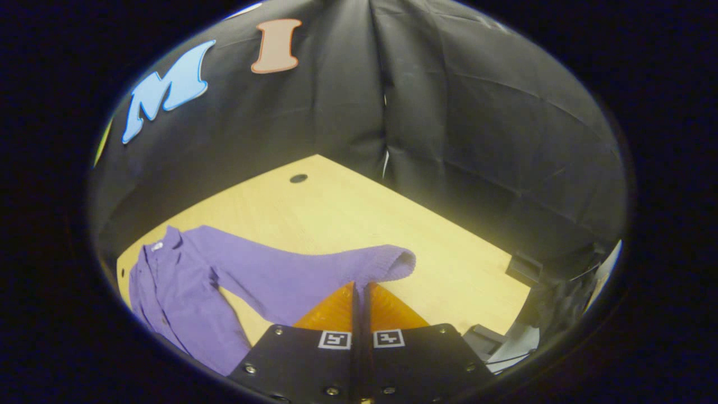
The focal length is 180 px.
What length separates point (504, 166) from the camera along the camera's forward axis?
383 mm

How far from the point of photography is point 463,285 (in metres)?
0.205

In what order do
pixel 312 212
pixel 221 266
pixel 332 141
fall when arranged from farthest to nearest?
pixel 332 141, pixel 312 212, pixel 221 266

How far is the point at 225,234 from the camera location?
28.2cm

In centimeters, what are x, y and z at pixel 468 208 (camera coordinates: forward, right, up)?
(53.4, 36.4, -0.6)

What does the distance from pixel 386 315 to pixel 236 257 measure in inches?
11.02

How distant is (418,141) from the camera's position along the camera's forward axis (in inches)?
21.59

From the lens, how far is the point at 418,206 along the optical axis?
1.174 ft

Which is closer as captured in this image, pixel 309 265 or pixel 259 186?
pixel 309 265

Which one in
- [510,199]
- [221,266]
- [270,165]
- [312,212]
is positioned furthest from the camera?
[270,165]

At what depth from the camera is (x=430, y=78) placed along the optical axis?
0.388 metres

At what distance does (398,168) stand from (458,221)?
31.7 cm

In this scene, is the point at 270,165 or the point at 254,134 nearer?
the point at 254,134

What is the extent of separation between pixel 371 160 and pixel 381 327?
2.189ft

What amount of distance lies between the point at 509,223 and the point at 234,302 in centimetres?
72.0

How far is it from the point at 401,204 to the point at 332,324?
0.315 metres

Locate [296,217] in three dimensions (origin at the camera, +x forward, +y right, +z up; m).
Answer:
(0.343, -0.128, -0.024)

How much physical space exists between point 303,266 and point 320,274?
3.1cm

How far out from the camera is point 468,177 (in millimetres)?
488

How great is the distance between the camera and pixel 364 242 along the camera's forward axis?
291mm

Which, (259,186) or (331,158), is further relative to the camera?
(331,158)

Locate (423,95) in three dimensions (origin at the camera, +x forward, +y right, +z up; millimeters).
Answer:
(441, 199, 397)

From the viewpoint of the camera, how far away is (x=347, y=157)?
651 mm
